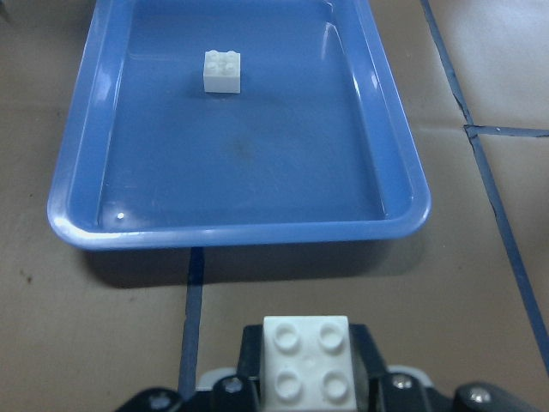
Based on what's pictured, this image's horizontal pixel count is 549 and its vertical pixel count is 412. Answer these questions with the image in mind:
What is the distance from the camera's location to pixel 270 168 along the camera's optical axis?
1.054ft

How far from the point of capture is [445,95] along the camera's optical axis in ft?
1.251

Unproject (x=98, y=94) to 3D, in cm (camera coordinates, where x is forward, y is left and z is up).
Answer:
(33.1, 15.2, 9.1)

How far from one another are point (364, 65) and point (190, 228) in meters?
0.228

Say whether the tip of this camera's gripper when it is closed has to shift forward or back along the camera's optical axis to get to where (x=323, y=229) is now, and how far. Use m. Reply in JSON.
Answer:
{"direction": "forward", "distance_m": 0.099}

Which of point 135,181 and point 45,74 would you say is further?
point 45,74

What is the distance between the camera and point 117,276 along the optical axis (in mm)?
265

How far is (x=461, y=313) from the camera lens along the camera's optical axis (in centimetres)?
26.9

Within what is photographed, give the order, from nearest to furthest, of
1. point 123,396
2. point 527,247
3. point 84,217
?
point 123,396 < point 84,217 < point 527,247

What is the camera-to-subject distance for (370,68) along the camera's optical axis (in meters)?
0.355

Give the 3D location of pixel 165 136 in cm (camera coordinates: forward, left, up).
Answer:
(33.1, 9.5, 5.5)

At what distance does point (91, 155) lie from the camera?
30.5 cm

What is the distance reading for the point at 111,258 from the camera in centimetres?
27.1

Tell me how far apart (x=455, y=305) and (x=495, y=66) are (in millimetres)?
272

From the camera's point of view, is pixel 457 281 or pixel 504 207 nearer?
pixel 457 281

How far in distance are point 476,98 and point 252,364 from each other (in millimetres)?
360

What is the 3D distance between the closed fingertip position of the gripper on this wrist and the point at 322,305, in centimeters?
10.7

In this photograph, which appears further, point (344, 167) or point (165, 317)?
point (344, 167)

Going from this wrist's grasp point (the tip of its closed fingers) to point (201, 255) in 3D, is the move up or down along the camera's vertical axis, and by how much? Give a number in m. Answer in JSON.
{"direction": "up", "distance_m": 0.024}

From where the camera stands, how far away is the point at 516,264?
292 millimetres

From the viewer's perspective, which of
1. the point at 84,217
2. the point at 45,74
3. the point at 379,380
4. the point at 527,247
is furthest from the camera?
the point at 45,74

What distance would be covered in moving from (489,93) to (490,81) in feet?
0.060

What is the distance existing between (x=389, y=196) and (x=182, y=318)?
6.88 inches

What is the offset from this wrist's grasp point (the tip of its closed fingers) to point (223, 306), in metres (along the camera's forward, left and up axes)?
(0.100, 0.048, -0.008)

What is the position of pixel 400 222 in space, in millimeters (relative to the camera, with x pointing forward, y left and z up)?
(265, -80, -13)

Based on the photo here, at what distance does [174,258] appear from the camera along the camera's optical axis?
0.274 metres

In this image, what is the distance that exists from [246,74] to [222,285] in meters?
0.209
